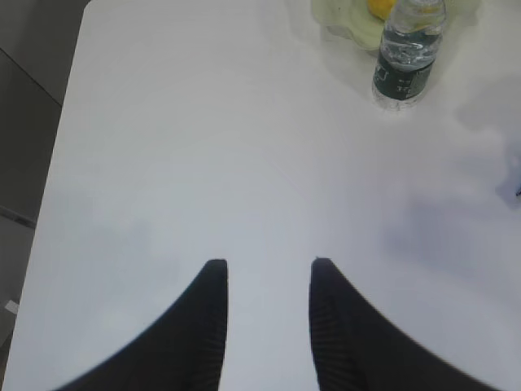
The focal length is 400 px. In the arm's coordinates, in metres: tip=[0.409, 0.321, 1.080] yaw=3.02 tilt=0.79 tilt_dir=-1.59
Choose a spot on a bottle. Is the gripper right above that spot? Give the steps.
Bottle: pixel (411, 37)
Going straight down, the gripper lands at: (295, 338)
Gap right in the picture ≈ 0.121 m
Gap up in the picture ≈ 0.270 m
Picture right, in the arm's axes = (cos(yaw), sin(yaw)) = (cos(3.02), sin(3.02)) = (-0.993, 0.121)
Picture up, in the arm's axes = (-sin(yaw), cos(yaw)) = (-0.121, -0.993)
Move = gap right × picture right + gap up × picture up = 0.121 × (-0.993, 0.121) + 0.270 × (-0.121, -0.993) = (-0.153, -0.253) m
New position = tip + move = (0.409, 0.321) + (-0.153, -0.253) = (0.256, 0.068) m
Distance to move = √((-0.153)² + (-0.253)²) = 0.296 m
Lined up (within 0.02 m)? 0.296 ≥ 0.02, so no
